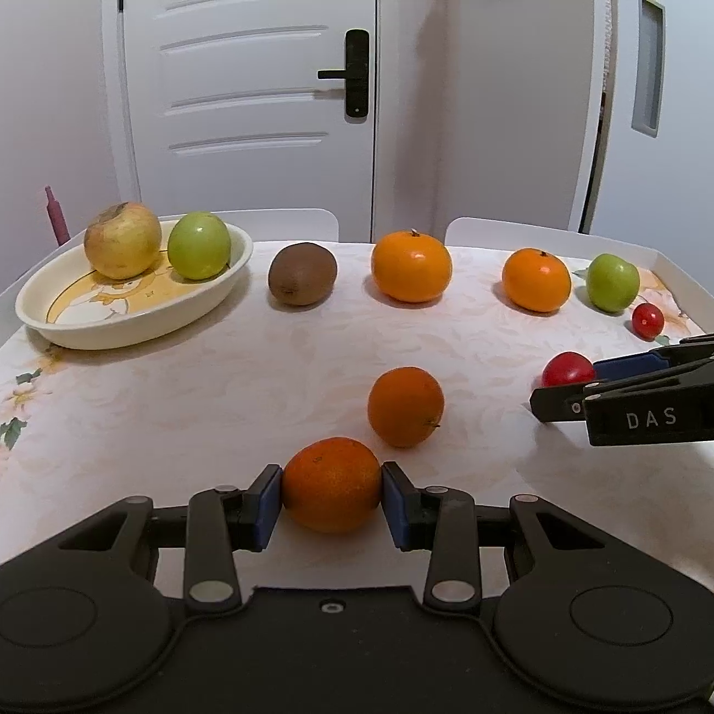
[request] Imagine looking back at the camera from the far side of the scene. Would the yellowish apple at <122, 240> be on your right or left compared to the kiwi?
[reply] Right.
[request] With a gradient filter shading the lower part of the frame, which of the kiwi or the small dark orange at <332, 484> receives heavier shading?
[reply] The small dark orange.
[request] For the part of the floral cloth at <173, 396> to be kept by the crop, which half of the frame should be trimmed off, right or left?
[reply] Right.
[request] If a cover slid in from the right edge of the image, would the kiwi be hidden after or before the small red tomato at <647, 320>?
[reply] After.
